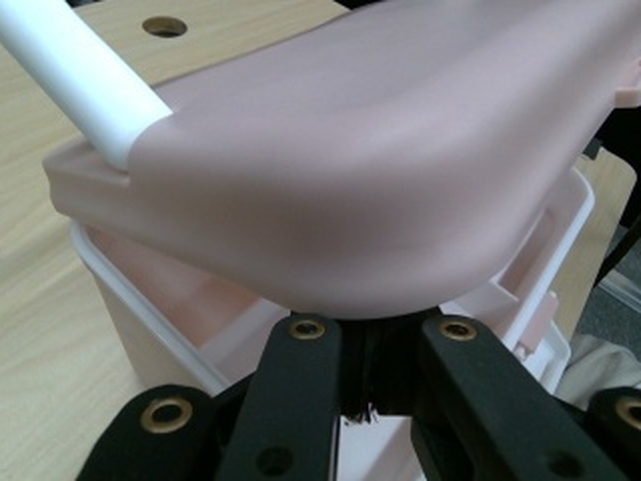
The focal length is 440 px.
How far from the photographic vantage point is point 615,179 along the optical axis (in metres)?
0.48

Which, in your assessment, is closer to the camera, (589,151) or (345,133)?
(345,133)

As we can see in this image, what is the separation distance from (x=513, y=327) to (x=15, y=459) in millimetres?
247

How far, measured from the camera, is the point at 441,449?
2.72 inches

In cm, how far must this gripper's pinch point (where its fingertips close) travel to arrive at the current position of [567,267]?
33.8

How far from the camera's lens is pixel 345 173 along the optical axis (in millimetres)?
74

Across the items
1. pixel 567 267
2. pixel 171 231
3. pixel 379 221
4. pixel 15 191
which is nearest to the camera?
pixel 379 221

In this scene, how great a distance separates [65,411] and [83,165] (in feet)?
0.56

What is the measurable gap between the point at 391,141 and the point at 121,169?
7.4 cm

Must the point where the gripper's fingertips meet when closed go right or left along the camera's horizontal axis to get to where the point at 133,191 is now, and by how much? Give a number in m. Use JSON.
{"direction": "left", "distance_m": 0.056}

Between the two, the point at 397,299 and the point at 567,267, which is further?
the point at 567,267

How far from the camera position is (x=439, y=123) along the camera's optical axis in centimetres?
7.8

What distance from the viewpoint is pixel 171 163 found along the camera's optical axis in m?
0.09

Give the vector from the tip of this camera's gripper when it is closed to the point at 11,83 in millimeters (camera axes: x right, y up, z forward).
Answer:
(-290, 150, 276)

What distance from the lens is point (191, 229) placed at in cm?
9.7

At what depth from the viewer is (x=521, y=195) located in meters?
0.09

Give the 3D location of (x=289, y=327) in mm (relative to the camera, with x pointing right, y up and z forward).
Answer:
(-5, -15, 75)

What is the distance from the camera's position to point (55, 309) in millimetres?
269

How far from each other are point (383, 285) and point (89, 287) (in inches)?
10.31

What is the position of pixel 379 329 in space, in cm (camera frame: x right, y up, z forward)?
(1.1, -1.7, 8.3)

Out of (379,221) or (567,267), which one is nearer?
(379,221)

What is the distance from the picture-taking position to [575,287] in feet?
1.21

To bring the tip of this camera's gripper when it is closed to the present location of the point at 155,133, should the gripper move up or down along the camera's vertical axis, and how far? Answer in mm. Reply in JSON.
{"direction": "up", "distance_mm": 32}

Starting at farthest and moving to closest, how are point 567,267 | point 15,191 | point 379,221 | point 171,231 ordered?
point 567,267
point 15,191
point 171,231
point 379,221

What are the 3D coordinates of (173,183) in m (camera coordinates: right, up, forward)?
(-0.032, 0.012, 0.094)

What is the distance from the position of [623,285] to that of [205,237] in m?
1.53

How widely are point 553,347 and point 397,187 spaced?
0.543ft
